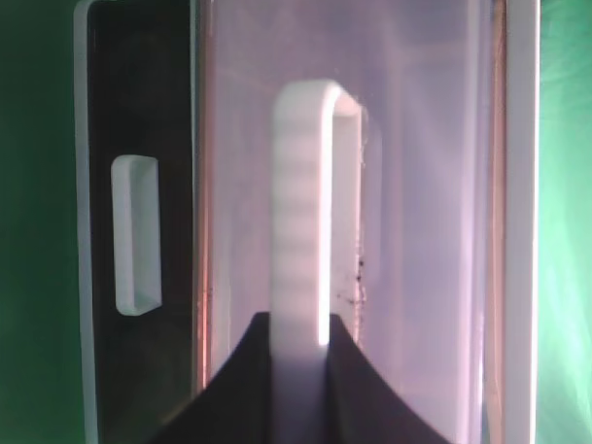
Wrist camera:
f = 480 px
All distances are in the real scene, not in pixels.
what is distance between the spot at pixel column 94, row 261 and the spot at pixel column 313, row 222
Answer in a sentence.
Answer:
distance from the spot at pixel column 94, row 261 to the spot at pixel column 313, row 222 is roughly 27.5 cm
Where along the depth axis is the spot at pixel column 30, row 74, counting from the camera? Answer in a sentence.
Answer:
The distance from the camera to the spot at pixel column 30, row 74 is 29.5 cm.
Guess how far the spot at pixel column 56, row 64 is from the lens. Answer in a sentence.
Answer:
The depth of the spot at pixel column 56, row 64 is 31.5 cm.
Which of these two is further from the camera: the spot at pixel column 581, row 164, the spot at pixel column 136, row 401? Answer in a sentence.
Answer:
Of the pair the spot at pixel column 581, row 164 and the spot at pixel column 136, row 401, the one farther out is the spot at pixel column 581, row 164.
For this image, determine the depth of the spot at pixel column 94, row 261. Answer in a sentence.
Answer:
The spot at pixel column 94, row 261 appears at a camera distance of 32.6 cm.
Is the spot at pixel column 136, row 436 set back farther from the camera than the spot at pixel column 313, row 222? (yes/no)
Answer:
Yes
